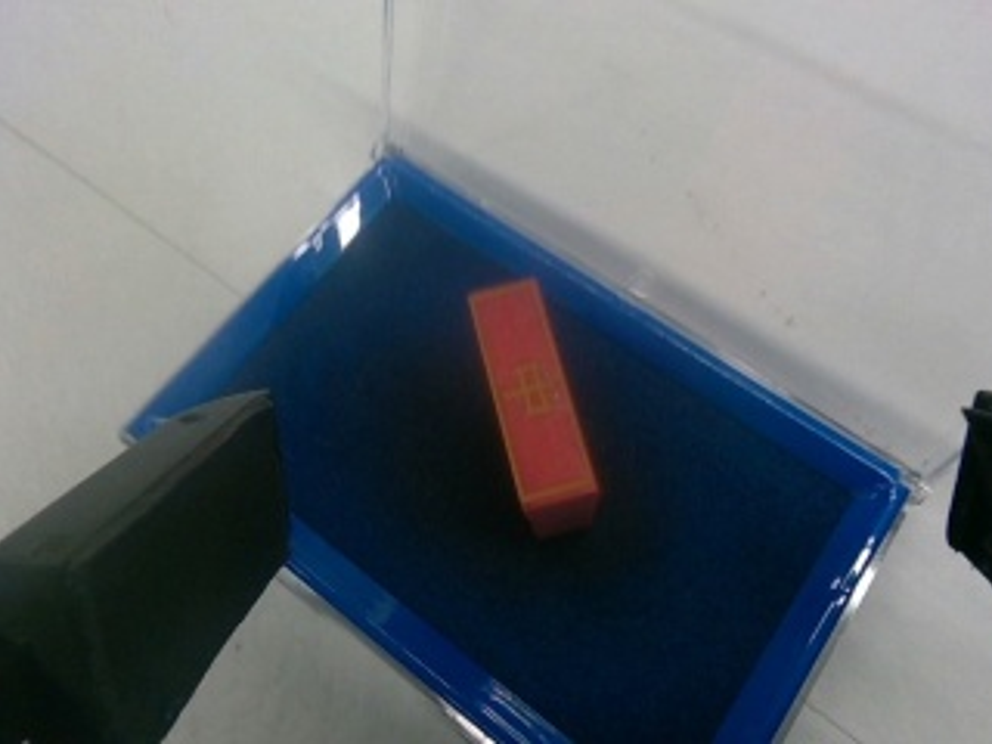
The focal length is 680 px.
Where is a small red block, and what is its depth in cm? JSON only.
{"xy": [531, 404], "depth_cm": 9.2}
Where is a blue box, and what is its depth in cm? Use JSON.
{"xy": [302, 311], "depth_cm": 14.4}
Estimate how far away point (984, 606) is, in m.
0.14
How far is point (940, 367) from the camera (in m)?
0.15
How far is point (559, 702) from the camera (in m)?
0.12
